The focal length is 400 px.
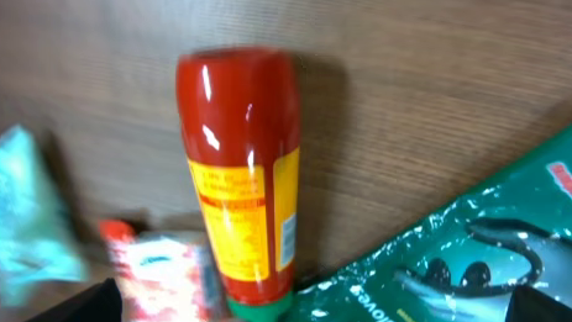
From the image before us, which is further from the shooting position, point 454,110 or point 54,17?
point 54,17

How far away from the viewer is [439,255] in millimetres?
217

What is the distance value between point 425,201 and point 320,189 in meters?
0.06

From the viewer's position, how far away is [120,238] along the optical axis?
0.29 metres

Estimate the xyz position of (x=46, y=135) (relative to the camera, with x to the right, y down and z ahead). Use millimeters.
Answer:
(-173, -19, 301)

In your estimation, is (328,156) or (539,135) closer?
(539,135)

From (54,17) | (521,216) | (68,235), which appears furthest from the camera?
(68,235)

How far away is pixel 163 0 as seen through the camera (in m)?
0.24

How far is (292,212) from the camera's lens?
8.65 inches

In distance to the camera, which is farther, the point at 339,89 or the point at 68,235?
the point at 68,235

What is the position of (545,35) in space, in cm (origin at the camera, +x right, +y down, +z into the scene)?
(12.7, -6.2, 18.5)

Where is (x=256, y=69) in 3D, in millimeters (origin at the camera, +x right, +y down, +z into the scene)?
(-13, -41, 179)

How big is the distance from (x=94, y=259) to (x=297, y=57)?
22.6 centimetres

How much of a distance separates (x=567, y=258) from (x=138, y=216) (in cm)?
26.8

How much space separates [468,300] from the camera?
0.712 ft

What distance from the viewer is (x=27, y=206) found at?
0.942ft

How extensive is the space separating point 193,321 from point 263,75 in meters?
0.18

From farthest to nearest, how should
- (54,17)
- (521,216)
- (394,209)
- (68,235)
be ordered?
1. (68,235)
2. (54,17)
3. (394,209)
4. (521,216)

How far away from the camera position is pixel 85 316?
0.08m

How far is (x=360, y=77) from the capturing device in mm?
219

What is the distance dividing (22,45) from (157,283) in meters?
0.19

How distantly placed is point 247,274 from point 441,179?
0.12 meters

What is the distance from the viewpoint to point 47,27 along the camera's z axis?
0.28 meters
